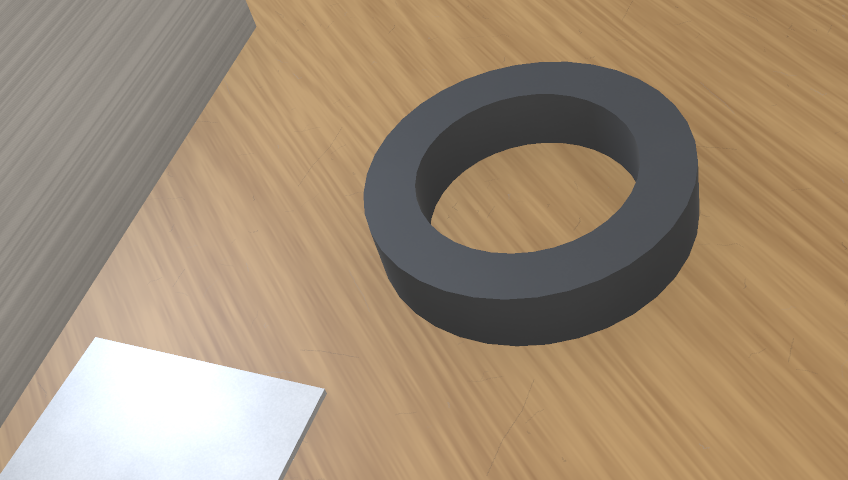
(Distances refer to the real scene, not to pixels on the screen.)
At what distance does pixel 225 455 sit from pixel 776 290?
17.9 centimetres

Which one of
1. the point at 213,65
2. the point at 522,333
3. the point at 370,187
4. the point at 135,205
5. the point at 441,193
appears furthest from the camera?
the point at 213,65

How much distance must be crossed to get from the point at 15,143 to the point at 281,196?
3.90 inches

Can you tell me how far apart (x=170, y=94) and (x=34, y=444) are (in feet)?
0.514

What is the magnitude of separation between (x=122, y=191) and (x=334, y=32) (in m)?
0.127

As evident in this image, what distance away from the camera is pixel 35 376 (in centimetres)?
35.8

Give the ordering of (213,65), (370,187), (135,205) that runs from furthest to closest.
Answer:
(213,65)
(135,205)
(370,187)

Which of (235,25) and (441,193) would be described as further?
(235,25)

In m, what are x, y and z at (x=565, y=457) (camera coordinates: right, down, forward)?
(0.041, 0.063, 0.291)

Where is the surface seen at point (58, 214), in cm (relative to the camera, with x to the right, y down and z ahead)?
(-13.2, -0.9, 36.4)

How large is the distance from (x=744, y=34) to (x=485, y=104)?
0.372 feet

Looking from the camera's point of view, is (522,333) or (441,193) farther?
(441,193)

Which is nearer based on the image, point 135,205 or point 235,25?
point 135,205

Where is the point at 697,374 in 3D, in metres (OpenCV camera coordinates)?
(0.081, 0.040, 0.299)

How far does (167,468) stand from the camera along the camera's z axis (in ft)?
1.035

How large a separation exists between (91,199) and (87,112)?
33 millimetres

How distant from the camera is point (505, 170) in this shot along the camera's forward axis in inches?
14.79

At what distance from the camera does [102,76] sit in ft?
1.246

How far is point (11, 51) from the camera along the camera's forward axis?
33.6 centimetres

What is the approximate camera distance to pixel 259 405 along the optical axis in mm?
324

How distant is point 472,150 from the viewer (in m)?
0.377

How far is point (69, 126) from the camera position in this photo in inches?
14.38

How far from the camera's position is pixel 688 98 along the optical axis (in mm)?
380
